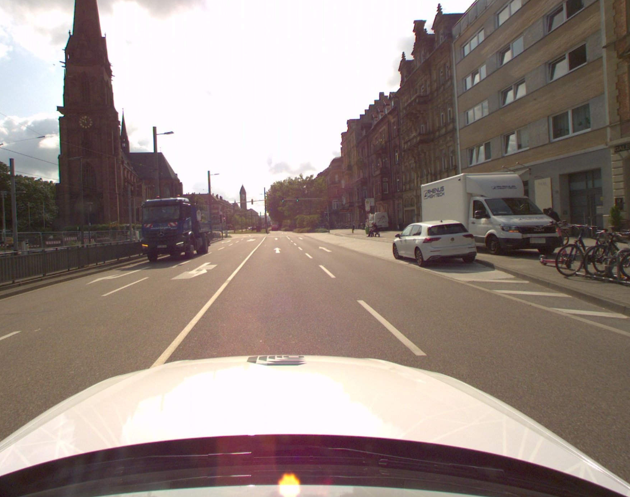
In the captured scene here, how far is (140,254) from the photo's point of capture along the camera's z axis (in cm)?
2011

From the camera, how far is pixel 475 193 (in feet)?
49.4

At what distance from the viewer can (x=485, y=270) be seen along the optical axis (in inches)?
420

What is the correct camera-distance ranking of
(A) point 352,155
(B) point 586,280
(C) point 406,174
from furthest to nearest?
(A) point 352,155
(C) point 406,174
(B) point 586,280

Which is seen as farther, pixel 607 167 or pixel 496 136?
pixel 496 136

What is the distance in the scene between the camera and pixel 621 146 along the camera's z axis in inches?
699

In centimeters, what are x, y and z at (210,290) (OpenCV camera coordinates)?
(-261, 101, 839)

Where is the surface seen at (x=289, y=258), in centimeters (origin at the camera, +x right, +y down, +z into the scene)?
(-129, 43, 1630)

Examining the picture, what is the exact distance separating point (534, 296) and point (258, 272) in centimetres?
728

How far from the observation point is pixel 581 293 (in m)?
7.08

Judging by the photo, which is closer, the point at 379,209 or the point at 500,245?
the point at 500,245

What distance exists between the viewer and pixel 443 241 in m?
12.6

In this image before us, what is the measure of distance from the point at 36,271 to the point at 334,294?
999cm

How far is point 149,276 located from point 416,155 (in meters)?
34.7

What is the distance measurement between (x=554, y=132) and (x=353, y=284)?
2040cm

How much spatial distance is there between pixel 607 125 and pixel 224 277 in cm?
1956

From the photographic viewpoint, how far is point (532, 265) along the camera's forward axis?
30.4ft

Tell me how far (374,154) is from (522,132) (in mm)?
28952

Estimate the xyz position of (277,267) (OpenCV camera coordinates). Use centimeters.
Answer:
(-140, 67, 1254)

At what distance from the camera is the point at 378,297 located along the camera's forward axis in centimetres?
740

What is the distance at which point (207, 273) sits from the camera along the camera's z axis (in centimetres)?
1152

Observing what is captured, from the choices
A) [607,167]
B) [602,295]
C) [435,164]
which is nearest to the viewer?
[602,295]

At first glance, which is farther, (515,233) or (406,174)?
(406,174)
